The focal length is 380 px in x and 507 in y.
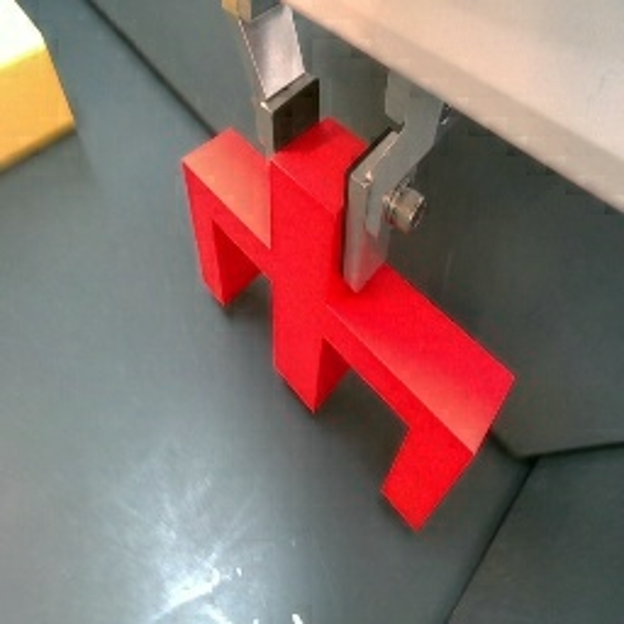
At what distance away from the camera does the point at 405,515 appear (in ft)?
0.570

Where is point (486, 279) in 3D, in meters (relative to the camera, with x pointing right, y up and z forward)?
(0.097, 0.013, 0.203)

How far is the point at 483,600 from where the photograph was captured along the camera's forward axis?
16.4cm

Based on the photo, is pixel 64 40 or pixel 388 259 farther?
pixel 64 40

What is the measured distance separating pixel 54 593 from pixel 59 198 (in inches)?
7.69

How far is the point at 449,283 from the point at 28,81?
300 mm

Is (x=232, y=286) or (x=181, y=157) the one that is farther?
(x=181, y=157)

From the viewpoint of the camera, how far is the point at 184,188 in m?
0.280

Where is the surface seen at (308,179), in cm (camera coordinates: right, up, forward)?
(0.1, 3.3, 12.8)

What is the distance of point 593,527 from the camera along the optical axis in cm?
16.4

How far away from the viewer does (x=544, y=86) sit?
0.202ft

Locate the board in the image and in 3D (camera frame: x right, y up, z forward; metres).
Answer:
(25, 98), at (-0.198, 0.114, 0.267)

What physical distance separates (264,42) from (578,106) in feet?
0.305

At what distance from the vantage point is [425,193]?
21.7 centimetres

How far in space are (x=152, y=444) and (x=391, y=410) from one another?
0.427 ft

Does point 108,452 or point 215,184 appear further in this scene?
point 108,452

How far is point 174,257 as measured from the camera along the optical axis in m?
0.252

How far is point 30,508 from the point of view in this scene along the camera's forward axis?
0.182m
